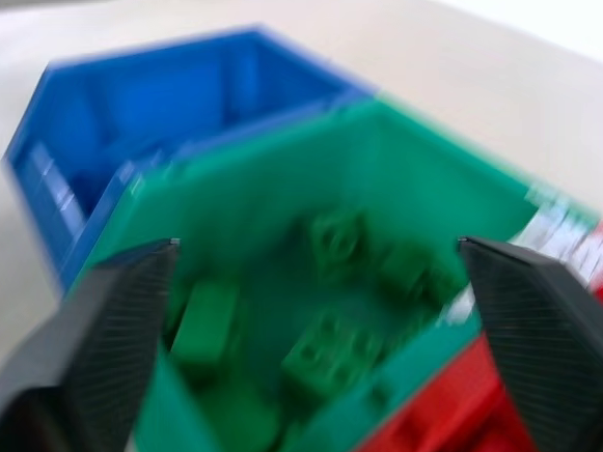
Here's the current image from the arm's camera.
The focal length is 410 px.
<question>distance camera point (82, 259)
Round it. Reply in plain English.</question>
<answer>Approximately 16 centimeters.</answer>
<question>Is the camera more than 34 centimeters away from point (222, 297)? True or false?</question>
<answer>false</answer>
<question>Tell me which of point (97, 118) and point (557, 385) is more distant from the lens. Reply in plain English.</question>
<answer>Point (97, 118) is more distant.</answer>
